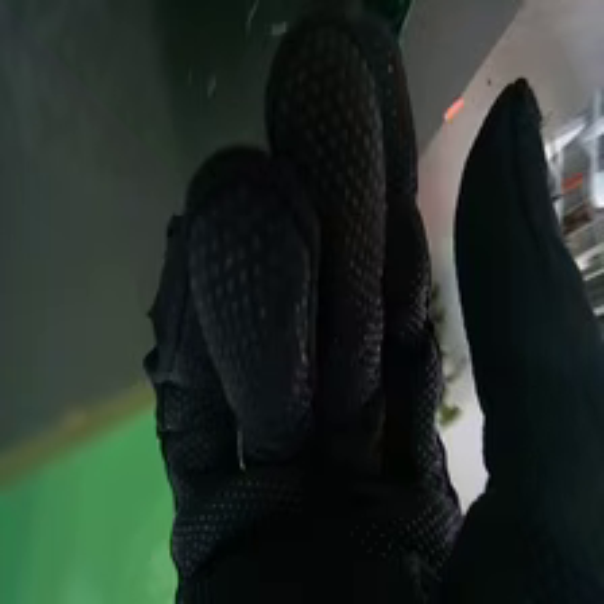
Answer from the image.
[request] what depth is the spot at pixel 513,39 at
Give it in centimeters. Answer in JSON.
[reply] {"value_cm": 18.2}
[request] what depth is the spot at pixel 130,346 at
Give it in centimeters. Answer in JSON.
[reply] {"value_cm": 25.5}
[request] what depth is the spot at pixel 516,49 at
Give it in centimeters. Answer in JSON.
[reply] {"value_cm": 19.0}
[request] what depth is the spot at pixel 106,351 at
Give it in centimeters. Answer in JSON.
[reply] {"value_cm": 24.2}
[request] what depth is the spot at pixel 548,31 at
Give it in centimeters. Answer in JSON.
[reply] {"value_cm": 19.3}
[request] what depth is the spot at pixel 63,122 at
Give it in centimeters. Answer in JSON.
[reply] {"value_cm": 10.4}
